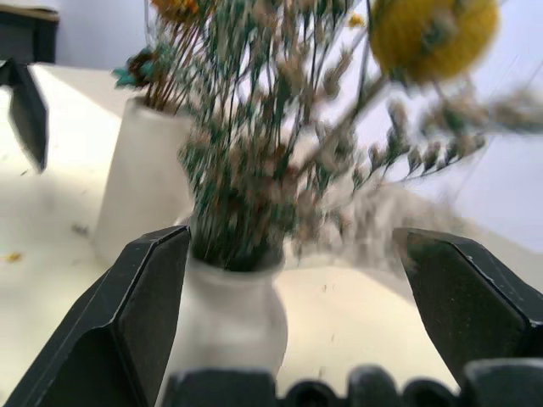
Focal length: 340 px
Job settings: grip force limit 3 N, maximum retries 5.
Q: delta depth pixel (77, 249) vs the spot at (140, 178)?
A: Approximately 1.6 in.
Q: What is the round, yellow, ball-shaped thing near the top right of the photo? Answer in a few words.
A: a dried flower head
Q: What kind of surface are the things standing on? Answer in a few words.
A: a pale, cream-coloured tabletop
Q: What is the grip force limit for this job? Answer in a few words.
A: 3 N
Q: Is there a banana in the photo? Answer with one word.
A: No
